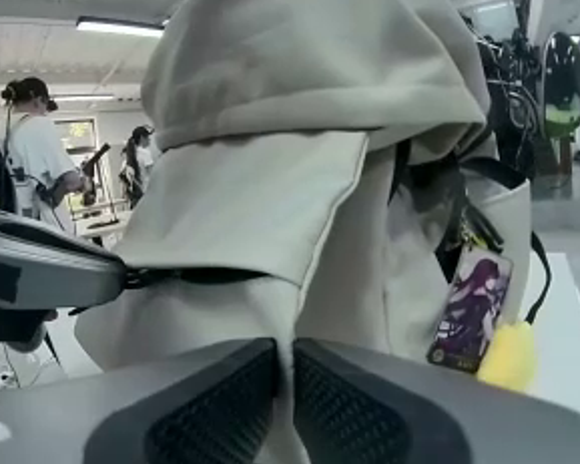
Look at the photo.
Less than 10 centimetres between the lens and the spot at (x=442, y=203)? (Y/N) N.
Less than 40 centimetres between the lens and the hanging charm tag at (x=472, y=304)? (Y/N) Y.
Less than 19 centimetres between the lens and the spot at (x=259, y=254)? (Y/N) Y.
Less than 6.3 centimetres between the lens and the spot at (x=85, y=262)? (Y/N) N.
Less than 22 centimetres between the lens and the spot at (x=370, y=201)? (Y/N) Y.
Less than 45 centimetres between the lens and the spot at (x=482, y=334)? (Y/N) Y.
